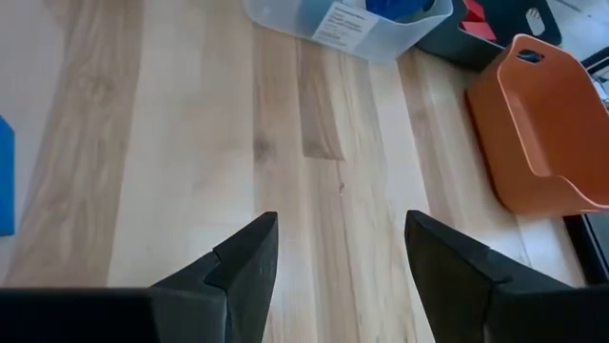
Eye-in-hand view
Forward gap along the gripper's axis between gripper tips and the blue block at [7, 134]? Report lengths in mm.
75 millimeters.
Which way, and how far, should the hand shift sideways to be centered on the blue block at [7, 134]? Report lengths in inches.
Left: 7.2 inches.
